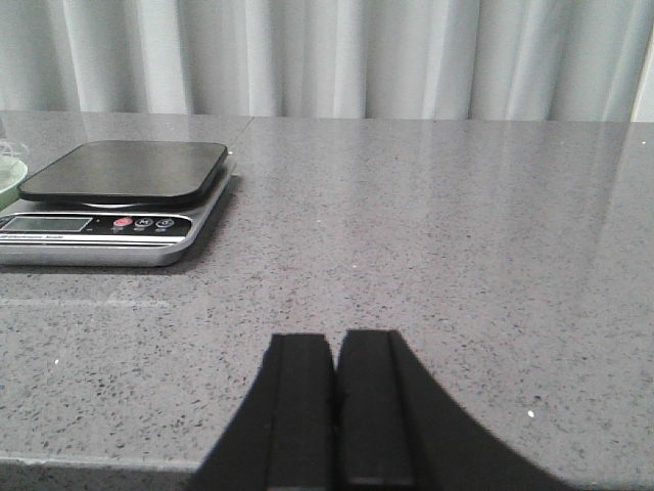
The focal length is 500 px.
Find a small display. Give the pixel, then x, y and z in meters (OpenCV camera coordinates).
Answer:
(46, 223), at (-0.191, -0.007, 0.350)

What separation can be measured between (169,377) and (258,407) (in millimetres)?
180

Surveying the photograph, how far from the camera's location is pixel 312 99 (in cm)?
77.8

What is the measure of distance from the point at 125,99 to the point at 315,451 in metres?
0.823

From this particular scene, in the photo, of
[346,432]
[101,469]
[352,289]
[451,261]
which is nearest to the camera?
[346,432]

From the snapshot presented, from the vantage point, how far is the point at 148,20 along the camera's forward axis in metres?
0.730

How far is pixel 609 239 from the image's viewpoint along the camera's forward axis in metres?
0.386

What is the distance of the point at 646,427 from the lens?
21.8 centimetres

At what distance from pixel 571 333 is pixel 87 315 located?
27.1cm

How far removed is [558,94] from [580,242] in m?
0.462

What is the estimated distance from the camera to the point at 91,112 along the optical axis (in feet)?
2.563

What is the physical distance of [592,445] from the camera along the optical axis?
0.688 feet

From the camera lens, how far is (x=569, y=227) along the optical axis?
0.407m

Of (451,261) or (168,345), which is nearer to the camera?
(168,345)

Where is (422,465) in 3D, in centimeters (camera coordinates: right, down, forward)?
(1.3, 3.2, 6.9)

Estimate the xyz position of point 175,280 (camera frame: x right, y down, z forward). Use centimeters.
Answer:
(-9.6, 3.0, 32.4)

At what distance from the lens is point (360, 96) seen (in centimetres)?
76.3

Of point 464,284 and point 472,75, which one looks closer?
point 464,284
